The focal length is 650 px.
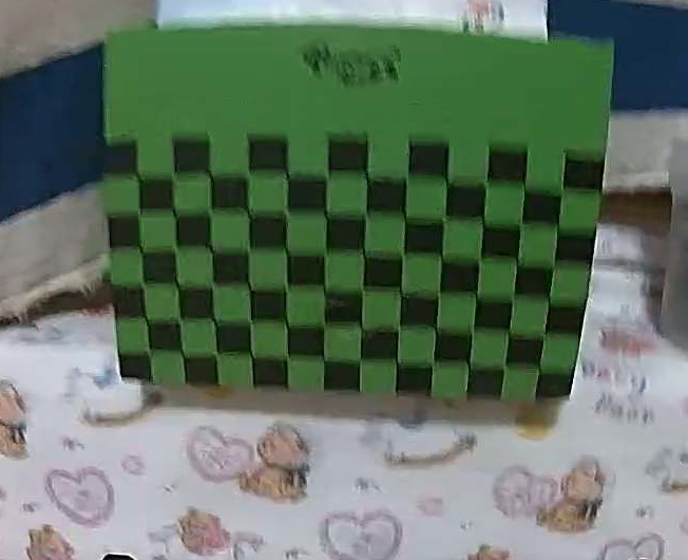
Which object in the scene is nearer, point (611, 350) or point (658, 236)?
point (611, 350)

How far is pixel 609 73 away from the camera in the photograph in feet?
0.654

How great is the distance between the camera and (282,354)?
233 mm

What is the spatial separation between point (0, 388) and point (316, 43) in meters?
0.202

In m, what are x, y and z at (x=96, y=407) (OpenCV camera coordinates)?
(-0.108, 0.052, 0.263)

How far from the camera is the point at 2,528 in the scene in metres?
0.279

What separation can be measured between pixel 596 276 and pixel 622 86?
0.361 ft

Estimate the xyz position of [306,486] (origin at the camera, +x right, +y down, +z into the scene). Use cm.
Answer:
(-1.6, 8.7, 26.6)

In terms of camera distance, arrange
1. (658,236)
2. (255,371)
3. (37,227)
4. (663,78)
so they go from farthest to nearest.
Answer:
(658,236) → (663,78) → (37,227) → (255,371)

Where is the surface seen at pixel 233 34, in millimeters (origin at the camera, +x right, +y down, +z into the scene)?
(-36, -82, 202)

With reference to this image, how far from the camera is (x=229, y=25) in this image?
0.202m

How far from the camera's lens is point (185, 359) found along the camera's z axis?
0.235m

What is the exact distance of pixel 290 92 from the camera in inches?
8.15

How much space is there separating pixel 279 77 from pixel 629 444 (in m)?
0.207

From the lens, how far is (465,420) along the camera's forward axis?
0.257 metres

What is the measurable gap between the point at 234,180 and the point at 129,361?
8.1 centimetres

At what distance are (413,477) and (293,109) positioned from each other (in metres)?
0.156

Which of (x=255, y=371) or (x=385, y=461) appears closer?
(x=255, y=371)

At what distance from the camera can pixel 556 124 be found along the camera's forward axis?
20.5cm

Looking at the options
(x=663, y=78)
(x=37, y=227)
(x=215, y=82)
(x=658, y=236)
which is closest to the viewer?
(x=215, y=82)

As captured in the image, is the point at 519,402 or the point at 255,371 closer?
the point at 255,371

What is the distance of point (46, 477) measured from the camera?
0.270 meters

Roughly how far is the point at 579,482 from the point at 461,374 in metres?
0.087
